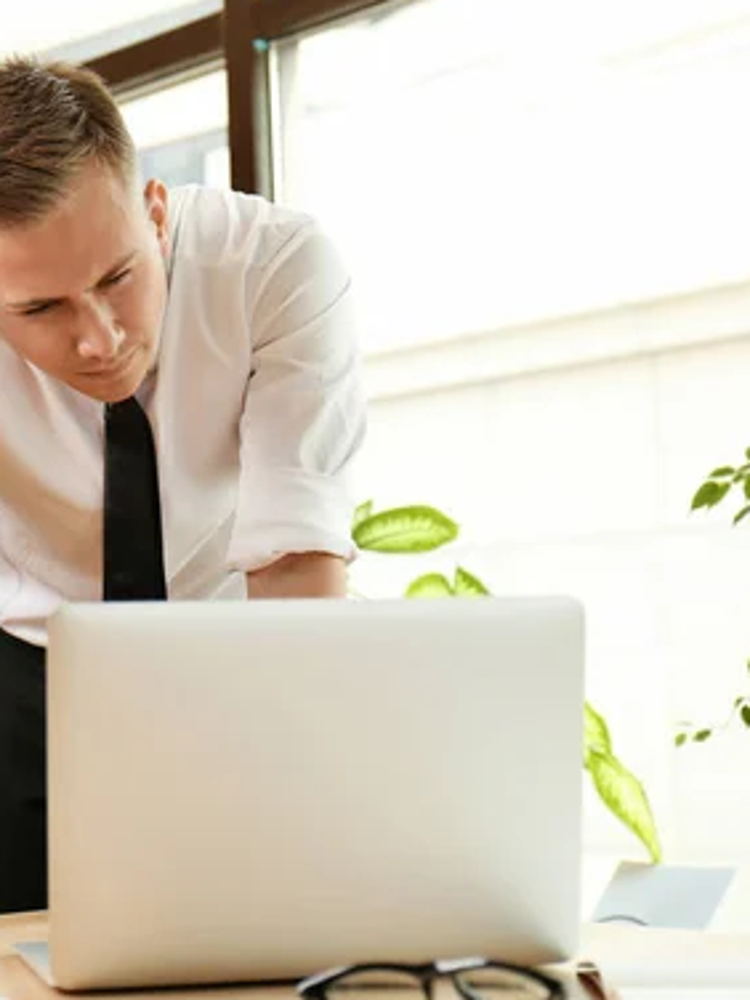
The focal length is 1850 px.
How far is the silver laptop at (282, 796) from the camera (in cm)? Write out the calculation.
Edge pixels: (48, 793), (580, 793)
Physical size: about 28.9 cm
Size in the image = 580 - 48 = 532 px
Depth = focal length * physical size / size in the image = 1850 * 28.9 / 532 = 100.5 cm
